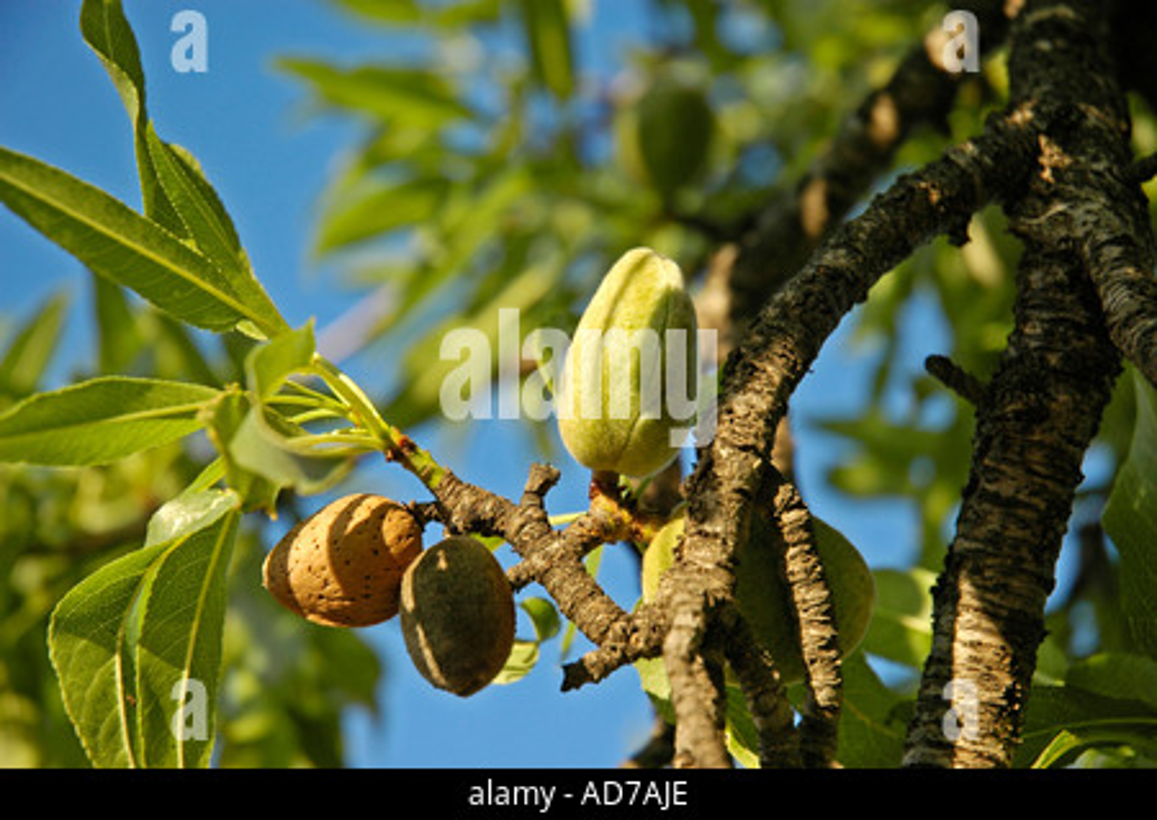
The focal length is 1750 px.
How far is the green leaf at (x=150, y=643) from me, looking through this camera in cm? 33.5 cm
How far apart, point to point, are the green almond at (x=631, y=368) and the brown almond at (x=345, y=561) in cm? 6.3 cm
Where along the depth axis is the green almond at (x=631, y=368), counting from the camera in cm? 32.5 cm
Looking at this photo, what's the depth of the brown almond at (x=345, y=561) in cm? 31.5 cm
